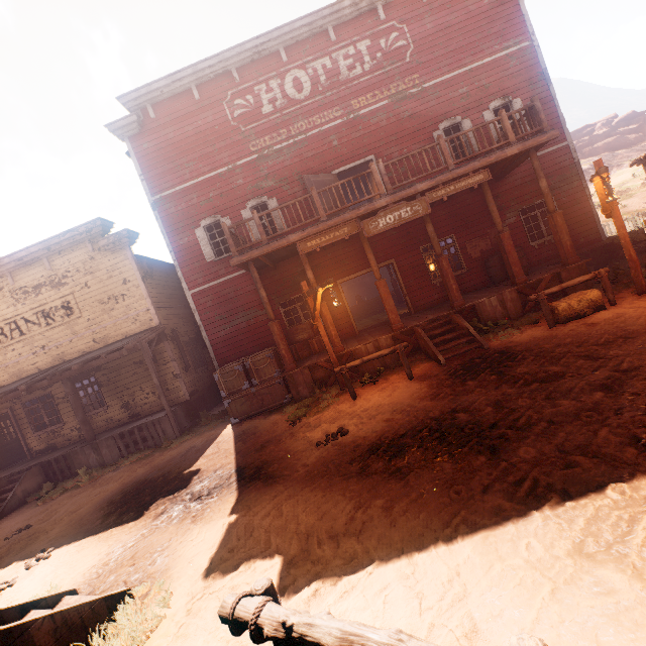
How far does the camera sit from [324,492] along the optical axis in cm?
459

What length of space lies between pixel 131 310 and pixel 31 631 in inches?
461

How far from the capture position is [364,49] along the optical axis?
12383 mm

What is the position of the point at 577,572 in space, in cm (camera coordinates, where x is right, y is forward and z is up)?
(183, 231, -179)

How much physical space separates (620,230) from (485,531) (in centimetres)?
841

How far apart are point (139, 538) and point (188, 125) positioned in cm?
1375

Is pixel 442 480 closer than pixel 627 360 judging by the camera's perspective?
Yes

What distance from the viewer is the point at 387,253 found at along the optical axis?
41.8 ft

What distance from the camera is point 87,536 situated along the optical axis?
6.21 m

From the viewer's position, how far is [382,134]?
41.0 feet

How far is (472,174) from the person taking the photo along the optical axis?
935 centimetres

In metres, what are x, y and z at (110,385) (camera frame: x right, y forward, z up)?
(-8.72, 13.26, -2.55)

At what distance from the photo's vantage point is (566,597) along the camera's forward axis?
2.20 meters

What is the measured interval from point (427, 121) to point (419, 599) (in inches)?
567

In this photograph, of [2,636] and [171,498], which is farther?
[171,498]

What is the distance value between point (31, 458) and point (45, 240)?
8.92 metres

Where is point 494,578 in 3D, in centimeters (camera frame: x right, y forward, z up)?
(132, 250, -198)

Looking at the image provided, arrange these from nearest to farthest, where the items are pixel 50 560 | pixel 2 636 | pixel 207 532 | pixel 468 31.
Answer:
pixel 2 636
pixel 207 532
pixel 50 560
pixel 468 31

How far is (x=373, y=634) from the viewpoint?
4.96ft

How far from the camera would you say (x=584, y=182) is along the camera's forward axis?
40.5 feet

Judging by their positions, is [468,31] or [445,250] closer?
[468,31]

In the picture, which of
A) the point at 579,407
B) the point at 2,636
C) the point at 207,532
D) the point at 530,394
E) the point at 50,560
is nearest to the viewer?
the point at 2,636

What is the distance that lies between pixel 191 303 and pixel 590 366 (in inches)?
493
